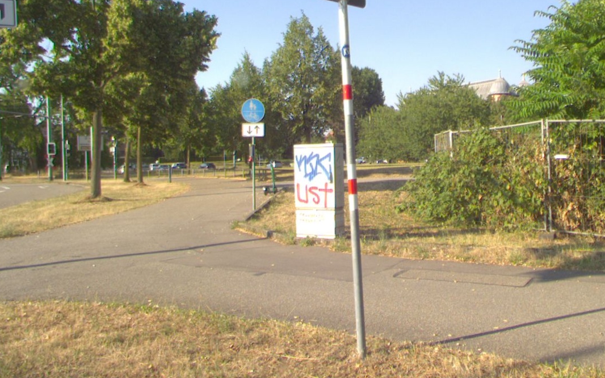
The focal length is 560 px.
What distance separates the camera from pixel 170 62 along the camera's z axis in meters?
18.5

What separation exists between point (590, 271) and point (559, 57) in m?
6.26

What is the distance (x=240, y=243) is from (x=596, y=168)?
20.3ft

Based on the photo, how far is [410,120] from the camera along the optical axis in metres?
59.9

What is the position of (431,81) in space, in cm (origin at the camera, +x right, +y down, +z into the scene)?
(1477, -1184, 6214)

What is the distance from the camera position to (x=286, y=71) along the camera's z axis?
96.8 feet

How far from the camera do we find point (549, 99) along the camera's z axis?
10.0 metres

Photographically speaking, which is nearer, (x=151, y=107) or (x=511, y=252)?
(x=511, y=252)

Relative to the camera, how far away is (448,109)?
58115 mm

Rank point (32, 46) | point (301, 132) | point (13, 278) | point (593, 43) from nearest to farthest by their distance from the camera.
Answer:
point (13, 278), point (593, 43), point (32, 46), point (301, 132)

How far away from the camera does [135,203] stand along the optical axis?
63.7 feet

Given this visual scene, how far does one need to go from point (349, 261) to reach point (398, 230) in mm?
3386

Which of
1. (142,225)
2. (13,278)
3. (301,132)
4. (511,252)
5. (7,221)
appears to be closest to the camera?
(511,252)

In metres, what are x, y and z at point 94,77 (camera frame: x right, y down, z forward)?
(-6.83, -3.58, 19.34)

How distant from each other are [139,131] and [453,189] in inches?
872

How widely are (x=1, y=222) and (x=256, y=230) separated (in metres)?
6.95

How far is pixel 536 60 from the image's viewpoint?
11.0m

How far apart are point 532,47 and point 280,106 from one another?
19607mm

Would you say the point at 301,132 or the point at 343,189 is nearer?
the point at 343,189

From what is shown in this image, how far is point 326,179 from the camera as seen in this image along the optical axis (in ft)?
28.8

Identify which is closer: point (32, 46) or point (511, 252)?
point (511, 252)

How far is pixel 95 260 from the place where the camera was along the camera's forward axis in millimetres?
8838

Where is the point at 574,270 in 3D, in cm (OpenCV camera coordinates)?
(319, 92, 626)
